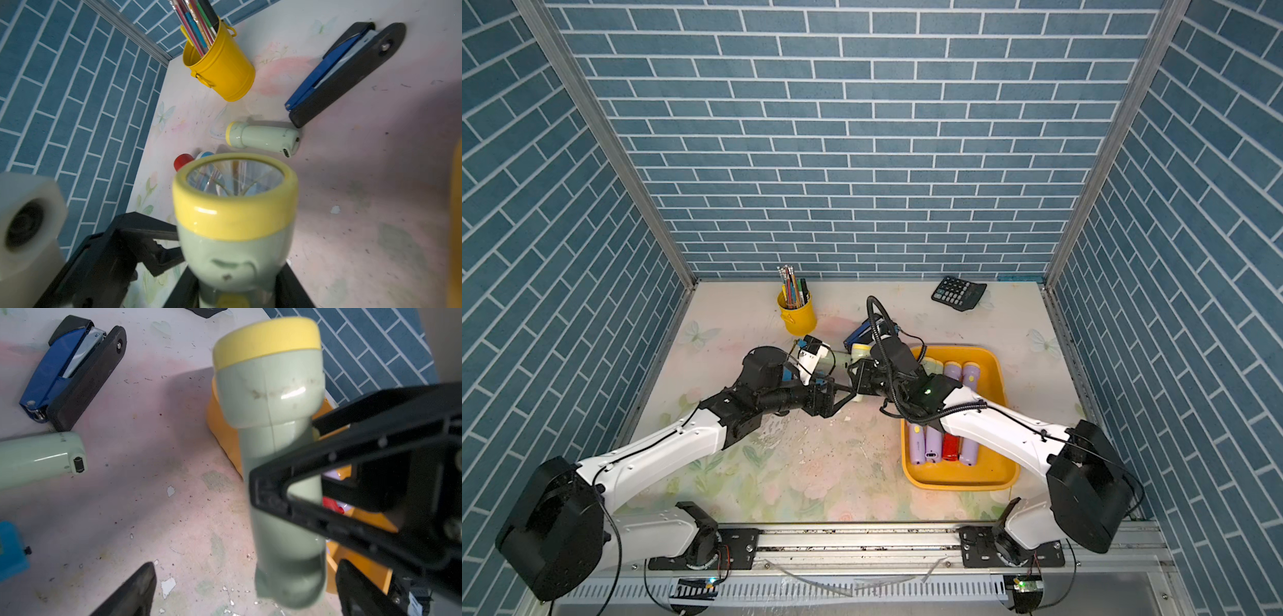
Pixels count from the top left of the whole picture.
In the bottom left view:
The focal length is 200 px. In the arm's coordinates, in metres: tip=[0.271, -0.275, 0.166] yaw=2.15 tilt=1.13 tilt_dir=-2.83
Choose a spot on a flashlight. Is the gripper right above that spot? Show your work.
Flashlight: pixel (275, 395)
Going straight down, the gripper lands at: (170, 578)
Gap right in the picture ≈ -0.014 m (as if seen from straight overhead; perspective puts the point's pixel right of the landing spot)
Gap up in the picture ≈ 0.051 m
Picture right, in the arm's axes = (cos(yaw), sin(yaw)) = (cos(2.15), sin(2.15)) = (-0.547, 0.837)
Picture up, in the arm's axes = (-sin(yaw), cos(yaw)) = (-0.837, -0.547)
Move = gap right · picture right + gap up · picture up = -0.014 · (-0.547, 0.837) + 0.051 · (-0.837, -0.547) = (-0.035, -0.040) m
Target = tip + move = (0.271, -0.275) + (-0.035, -0.040) = (0.236, -0.315) m
Distance to move = √((-0.035)² + (-0.040)²) = 0.053 m
Lined up (within 0.02 m)? 0.053 ≥ 0.02, so no
